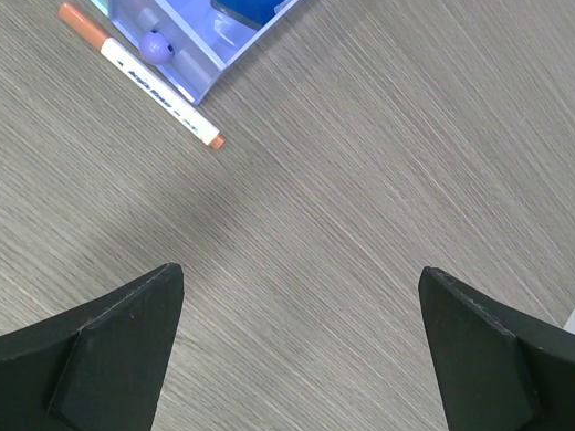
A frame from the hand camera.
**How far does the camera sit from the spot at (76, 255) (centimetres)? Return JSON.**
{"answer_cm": 27}

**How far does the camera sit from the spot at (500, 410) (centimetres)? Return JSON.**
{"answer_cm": 8}

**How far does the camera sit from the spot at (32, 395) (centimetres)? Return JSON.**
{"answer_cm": 7}

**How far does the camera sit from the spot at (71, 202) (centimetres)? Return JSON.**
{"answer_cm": 27}

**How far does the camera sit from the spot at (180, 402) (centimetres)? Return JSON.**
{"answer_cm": 28}

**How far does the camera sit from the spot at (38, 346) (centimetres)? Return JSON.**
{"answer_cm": 8}

